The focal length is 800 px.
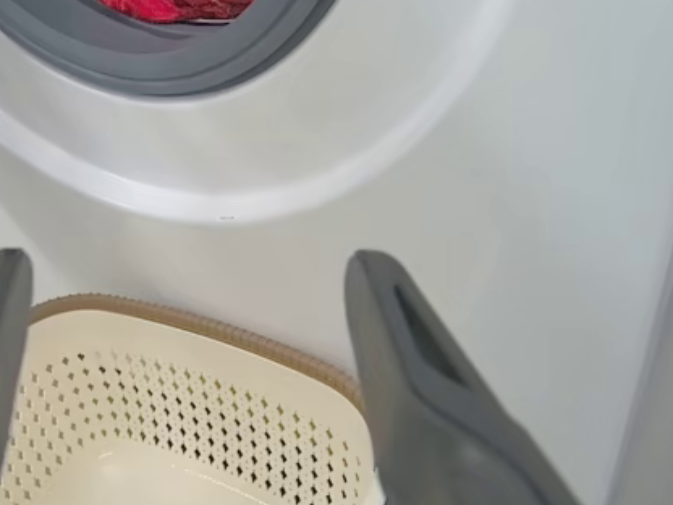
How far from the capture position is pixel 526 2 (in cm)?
29.9

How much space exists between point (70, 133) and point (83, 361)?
170 mm

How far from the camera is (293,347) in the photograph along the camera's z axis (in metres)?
0.498

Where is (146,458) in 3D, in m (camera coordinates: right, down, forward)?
(-0.137, 0.149, 0.586)

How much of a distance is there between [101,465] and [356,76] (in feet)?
1.208

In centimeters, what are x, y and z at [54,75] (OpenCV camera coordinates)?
(-17.1, -10.8, 46.0)

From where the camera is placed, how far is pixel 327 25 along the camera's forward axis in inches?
14.20

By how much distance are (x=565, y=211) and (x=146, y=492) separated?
362 mm

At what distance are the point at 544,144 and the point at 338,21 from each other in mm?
101

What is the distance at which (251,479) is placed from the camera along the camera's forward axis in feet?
1.839

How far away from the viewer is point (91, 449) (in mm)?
588

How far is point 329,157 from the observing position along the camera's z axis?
0.402m

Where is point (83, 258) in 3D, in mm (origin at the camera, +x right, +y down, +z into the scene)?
(-176, 5, 544)

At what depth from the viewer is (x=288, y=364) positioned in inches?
19.34

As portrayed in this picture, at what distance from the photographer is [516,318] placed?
0.404 metres

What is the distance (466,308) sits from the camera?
1.354 feet
